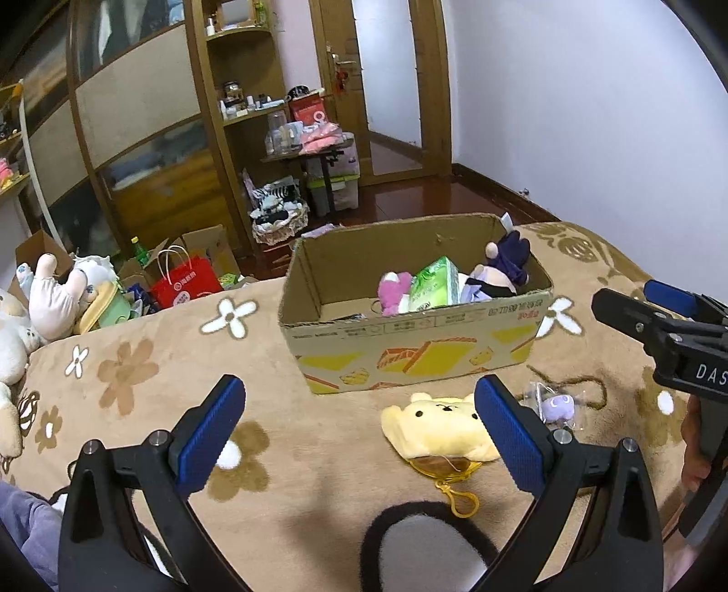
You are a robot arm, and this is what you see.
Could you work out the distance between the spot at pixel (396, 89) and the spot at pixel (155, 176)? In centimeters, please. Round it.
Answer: 161 cm
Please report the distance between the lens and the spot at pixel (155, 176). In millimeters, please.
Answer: 1018 mm
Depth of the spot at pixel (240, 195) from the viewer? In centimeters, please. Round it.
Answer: 116 cm
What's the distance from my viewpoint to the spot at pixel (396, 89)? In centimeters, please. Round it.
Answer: 155 cm
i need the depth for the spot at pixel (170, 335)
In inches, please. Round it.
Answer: 15 in
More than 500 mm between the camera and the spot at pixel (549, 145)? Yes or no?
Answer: yes
